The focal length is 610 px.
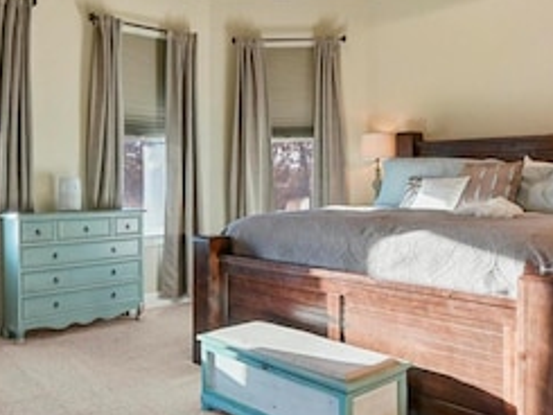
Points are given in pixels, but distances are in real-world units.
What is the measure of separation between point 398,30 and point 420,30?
0.75 feet

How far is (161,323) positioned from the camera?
4.59m

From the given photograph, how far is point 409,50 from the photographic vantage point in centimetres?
531

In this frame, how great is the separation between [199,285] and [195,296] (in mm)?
89

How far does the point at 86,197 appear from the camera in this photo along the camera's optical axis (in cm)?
471

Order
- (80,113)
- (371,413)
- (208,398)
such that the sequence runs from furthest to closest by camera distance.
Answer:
(80,113) > (208,398) > (371,413)

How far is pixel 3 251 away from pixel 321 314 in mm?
2398

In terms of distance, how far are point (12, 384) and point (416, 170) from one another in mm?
2913

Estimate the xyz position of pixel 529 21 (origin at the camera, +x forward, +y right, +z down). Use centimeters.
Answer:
(456, 183, -137)

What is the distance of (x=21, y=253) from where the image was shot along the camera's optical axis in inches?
156

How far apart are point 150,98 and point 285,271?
2.66 meters

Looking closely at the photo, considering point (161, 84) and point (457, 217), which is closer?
point (457, 217)

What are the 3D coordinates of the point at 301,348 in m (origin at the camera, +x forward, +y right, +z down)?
(2.57, 0.09, 0.58)

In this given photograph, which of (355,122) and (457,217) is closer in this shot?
(457,217)

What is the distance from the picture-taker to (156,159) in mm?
5382

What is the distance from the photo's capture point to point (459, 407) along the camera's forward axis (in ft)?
8.00

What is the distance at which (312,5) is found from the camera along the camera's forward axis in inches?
222

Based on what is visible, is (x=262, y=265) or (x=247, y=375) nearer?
(x=247, y=375)

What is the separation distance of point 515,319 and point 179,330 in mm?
2695

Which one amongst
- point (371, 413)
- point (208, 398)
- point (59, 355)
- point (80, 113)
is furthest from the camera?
point (80, 113)

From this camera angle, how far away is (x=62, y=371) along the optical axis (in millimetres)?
3460

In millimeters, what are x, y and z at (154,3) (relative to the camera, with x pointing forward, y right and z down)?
(5142, -1067, -1766)

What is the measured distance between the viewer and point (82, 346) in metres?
3.96
